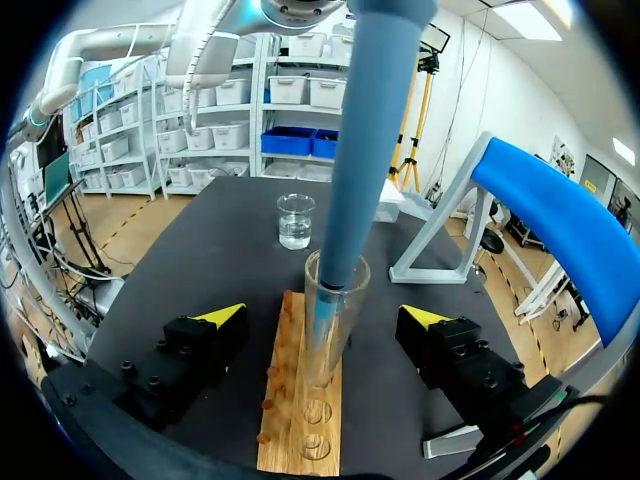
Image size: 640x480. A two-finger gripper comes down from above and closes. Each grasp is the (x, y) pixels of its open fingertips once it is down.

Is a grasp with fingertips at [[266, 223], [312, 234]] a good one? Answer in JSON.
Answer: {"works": false, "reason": "slips"}

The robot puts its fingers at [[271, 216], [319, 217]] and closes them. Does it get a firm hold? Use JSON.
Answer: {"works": true}

